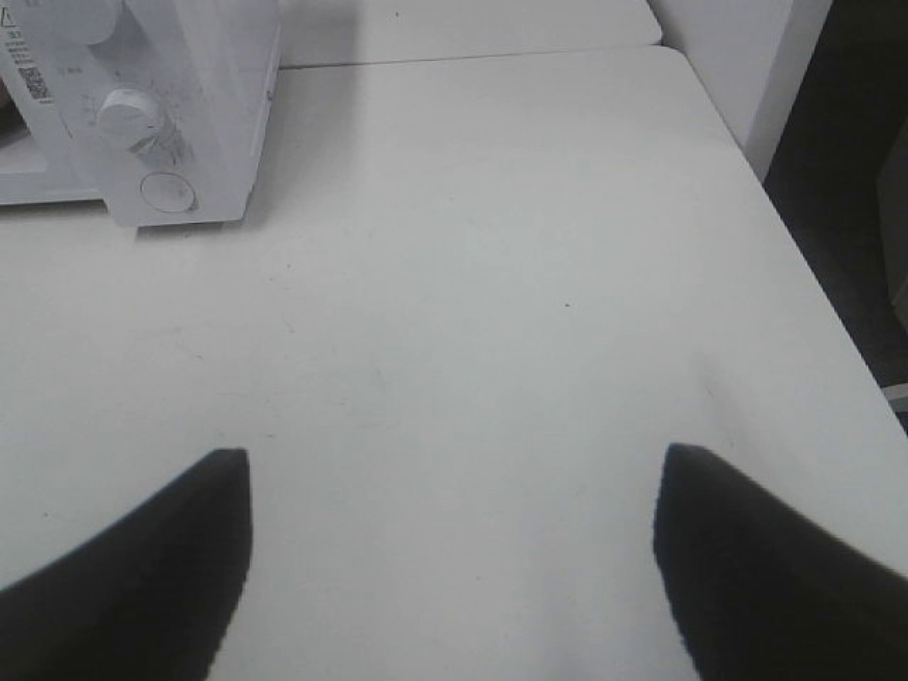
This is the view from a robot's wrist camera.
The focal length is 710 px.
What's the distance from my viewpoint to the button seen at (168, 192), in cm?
49.9 cm
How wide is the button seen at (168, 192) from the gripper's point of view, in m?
0.035 m
